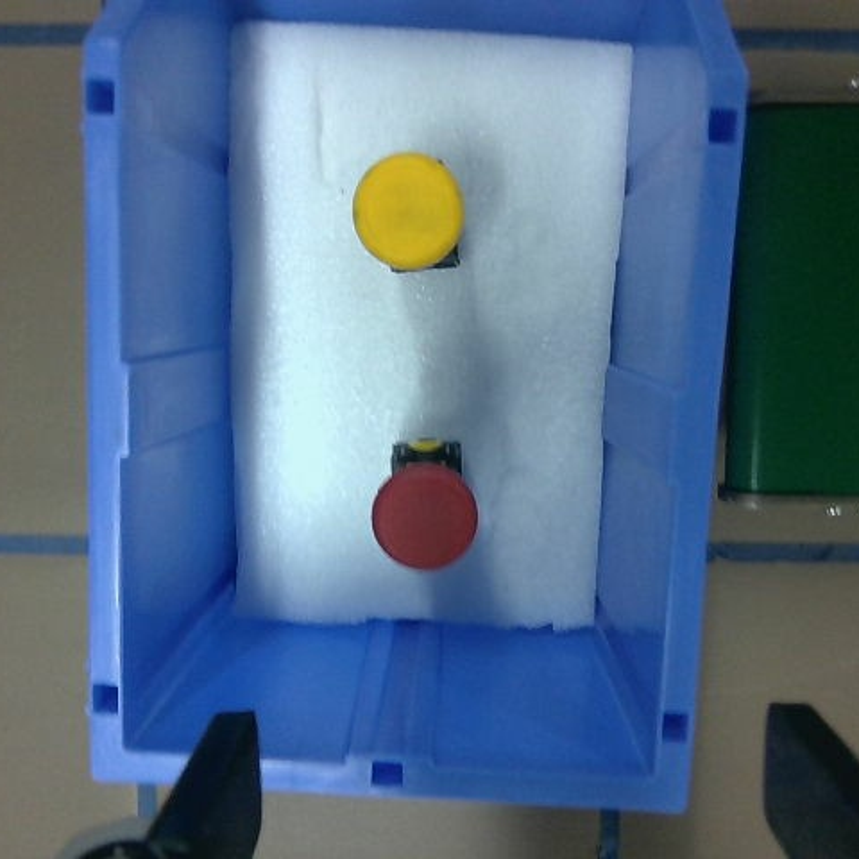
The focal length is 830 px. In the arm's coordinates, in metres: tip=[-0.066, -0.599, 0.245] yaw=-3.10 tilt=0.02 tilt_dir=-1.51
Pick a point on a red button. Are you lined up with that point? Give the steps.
Red button: pixel (423, 509)
Going straight down, the gripper lands at: (473, 515)
Gap right in the image ~ -0.020 m
Gap up in the image ~ 0.018 m
Image right, in the arm's axes = (cos(yaw), sin(yaw)) = (cos(-3.10), sin(-3.10)) = (-0.999, -0.042)
Image up, in the arm's axes = (-sin(yaw), cos(yaw)) = (0.042, -0.999)
Move = gap right * image right + gap up * image up = -0.020 * (-0.999, -0.042) + 0.018 * (0.042, -0.999) = (0.021, -0.017) m
Goal = tip + move = (-0.066, -0.599) + (0.021, -0.017) = (-0.045, -0.616) m
Distance to move = sqrt(0.021**2 + (-0.017)**2) = 0.027 m
Lined up (within 0.02 m)? 0.027 >= 0.02, so no
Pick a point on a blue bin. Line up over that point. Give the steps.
Blue bin: pixel (407, 707)
Going straight down, the gripper lands at: (473, 515)
Gap right in the image ~ -0.029 m
Gap up in the image ~ -0.060 m
Image right, in the arm's axes = (cos(yaw), sin(yaw)) = (cos(-3.10), sin(-3.10)) = (-0.999, -0.042)
Image up, in the arm's axes = (-sin(yaw), cos(yaw)) = (0.042, -0.999)
Move = gap right * image right + gap up * image up = -0.029 * (-0.999, -0.042) + (-0.060) * (0.042, -0.999) = (0.026, 0.061) m
Goal = tip + move = (-0.066, -0.599) + (0.026, 0.061) = (-0.040, -0.538) m
Distance to move = sqrt(0.026**2 + 0.061**2) = 0.066 m
Lined up already (within 0.02 m)? 0.066 >= 0.02, so no
